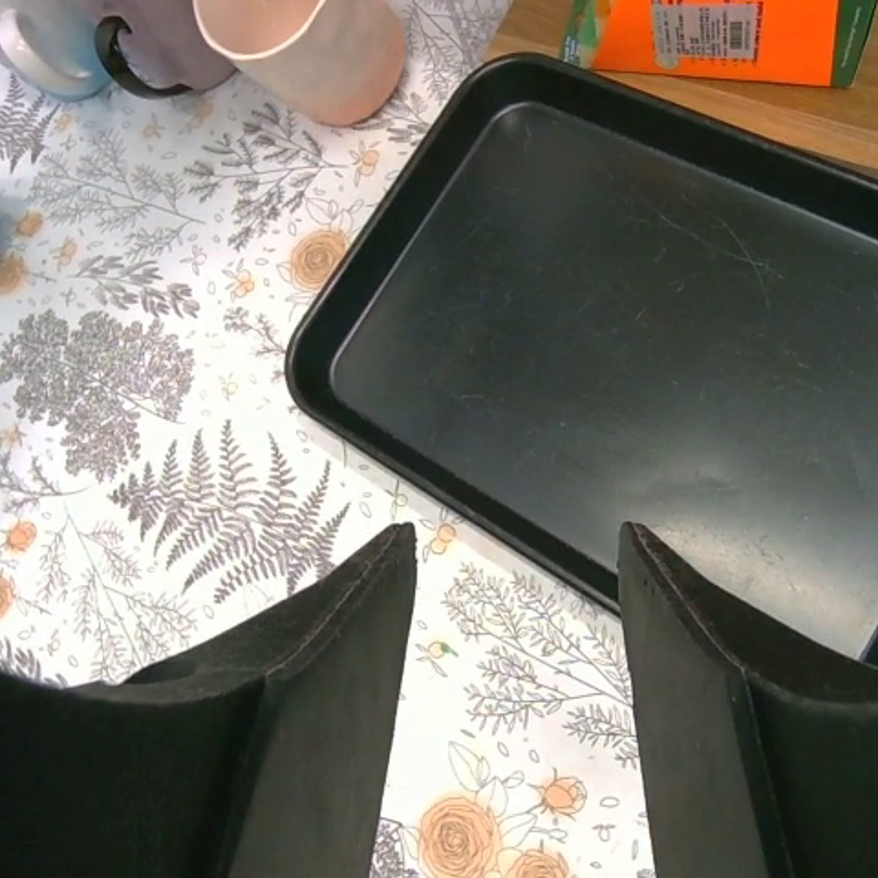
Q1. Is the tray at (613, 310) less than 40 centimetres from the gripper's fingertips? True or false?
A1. True.

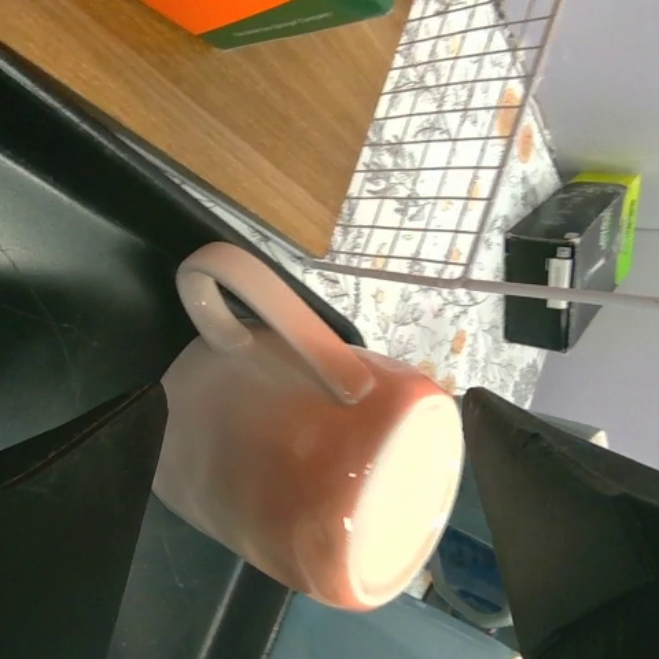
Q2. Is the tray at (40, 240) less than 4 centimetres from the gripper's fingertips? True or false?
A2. False.

